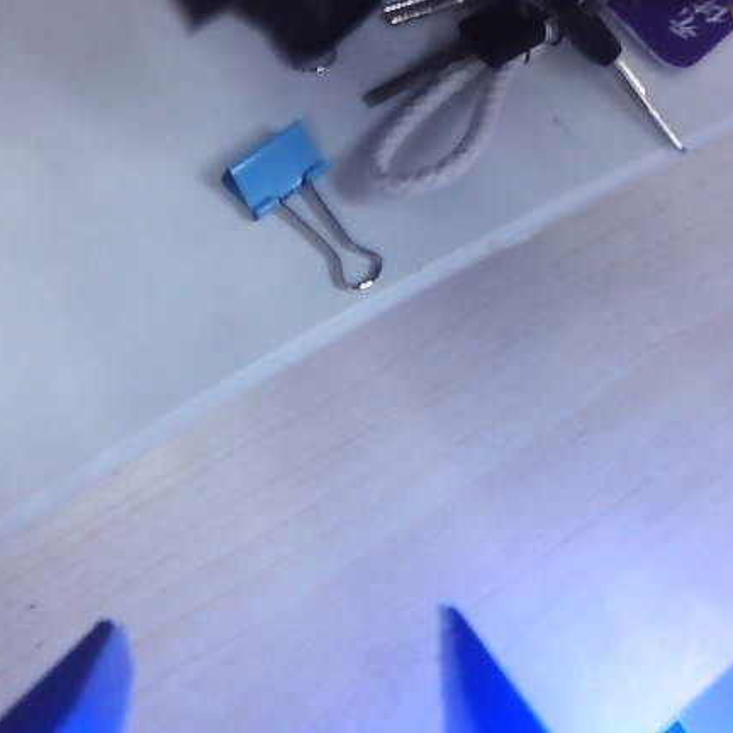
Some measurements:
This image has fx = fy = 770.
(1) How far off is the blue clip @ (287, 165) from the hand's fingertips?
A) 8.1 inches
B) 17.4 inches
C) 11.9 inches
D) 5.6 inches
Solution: D)
